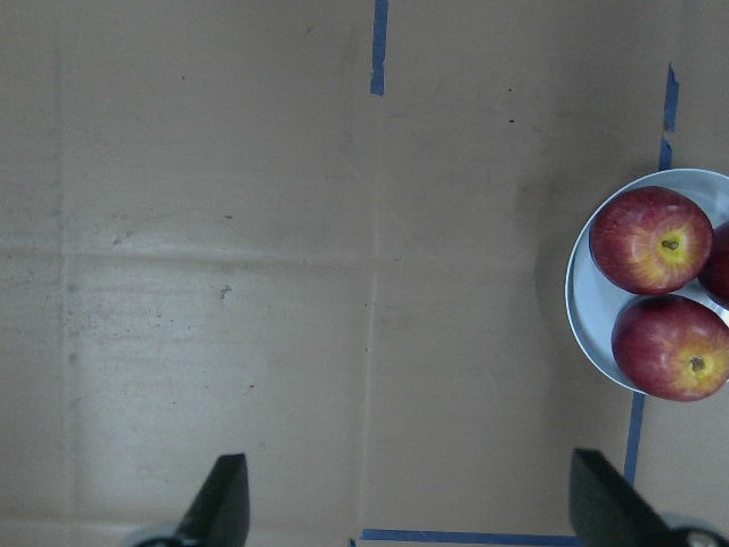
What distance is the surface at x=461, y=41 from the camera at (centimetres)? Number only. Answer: 41.3
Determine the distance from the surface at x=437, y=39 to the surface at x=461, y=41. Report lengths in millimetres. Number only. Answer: 19
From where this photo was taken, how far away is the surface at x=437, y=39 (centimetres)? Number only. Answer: 41.2
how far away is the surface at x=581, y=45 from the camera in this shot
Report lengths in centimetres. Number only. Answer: 41.5
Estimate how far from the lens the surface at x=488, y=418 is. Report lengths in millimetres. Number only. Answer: 450
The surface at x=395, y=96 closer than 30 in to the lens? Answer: yes
